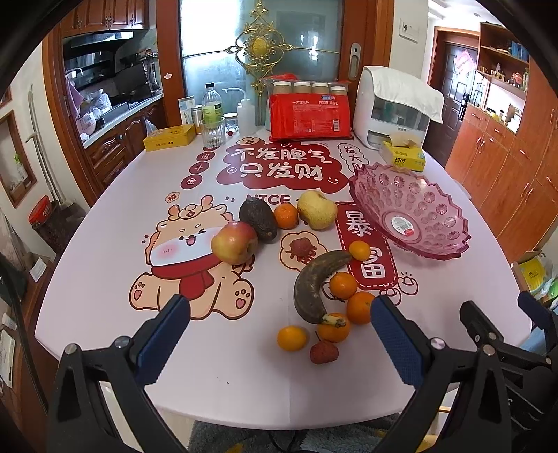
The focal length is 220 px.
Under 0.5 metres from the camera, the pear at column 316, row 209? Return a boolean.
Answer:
True
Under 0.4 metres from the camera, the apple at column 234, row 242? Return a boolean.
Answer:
True
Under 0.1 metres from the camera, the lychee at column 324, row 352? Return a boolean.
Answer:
False
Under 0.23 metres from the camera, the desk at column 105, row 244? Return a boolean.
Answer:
False
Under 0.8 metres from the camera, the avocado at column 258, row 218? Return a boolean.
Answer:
True
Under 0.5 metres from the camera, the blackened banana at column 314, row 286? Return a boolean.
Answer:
True
